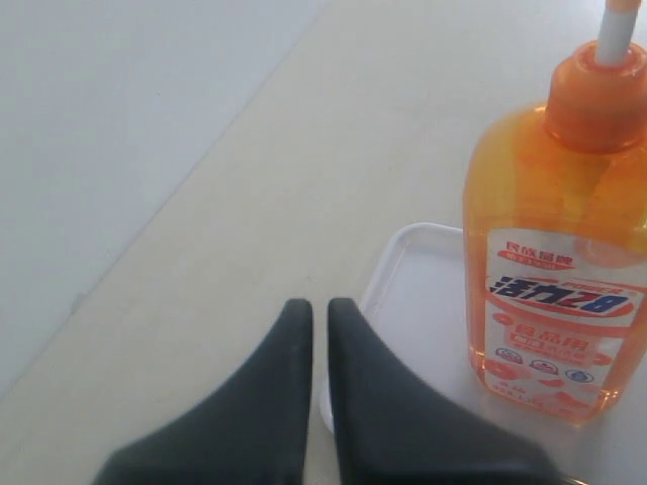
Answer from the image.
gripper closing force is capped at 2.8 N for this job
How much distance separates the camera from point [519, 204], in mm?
Point [519, 204] has a depth from the camera of 205 millimeters.
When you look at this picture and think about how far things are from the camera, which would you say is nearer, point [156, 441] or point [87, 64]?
In the depth comparison of point [156, 441] and point [87, 64], the closer one is point [156, 441].
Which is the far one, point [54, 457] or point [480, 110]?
Measured from the camera, the farther of point [54, 457] and point [480, 110] is point [480, 110].
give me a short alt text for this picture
orange pump bottle on a white tray
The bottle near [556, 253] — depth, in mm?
From the lens, the bottle near [556, 253] is about 206 millimeters away.
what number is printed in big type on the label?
28
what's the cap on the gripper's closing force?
the closing force is capped at 2.8 N.
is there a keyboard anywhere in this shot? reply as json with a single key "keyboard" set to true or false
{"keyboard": false}
